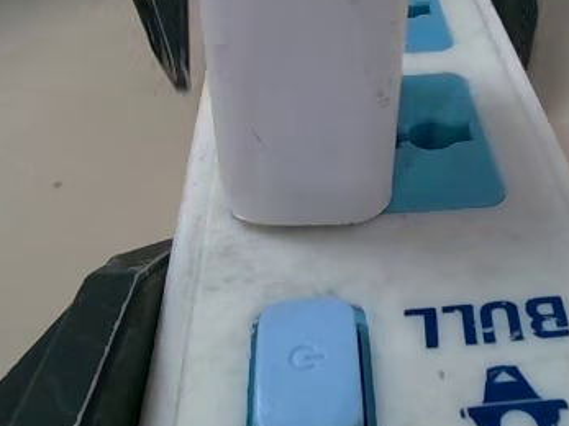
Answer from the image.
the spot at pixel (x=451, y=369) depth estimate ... 70 mm
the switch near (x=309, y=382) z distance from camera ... 67 mm
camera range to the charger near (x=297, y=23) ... 68 mm
